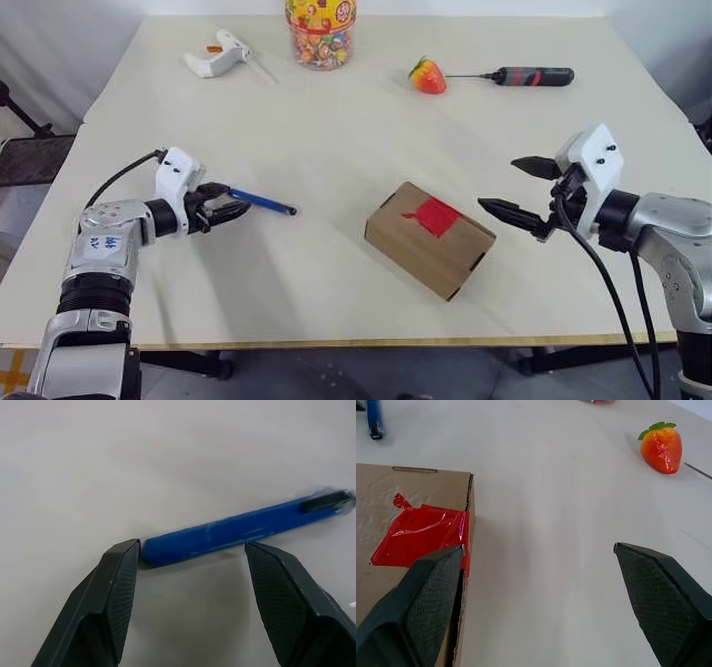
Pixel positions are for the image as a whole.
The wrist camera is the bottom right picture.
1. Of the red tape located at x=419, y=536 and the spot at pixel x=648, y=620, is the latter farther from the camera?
no
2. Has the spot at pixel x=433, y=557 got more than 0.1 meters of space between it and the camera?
no
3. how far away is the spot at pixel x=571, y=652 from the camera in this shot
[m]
0.167
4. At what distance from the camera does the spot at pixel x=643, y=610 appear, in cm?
7.9
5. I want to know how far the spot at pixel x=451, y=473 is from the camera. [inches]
6.9
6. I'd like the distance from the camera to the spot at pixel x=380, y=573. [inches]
4.8
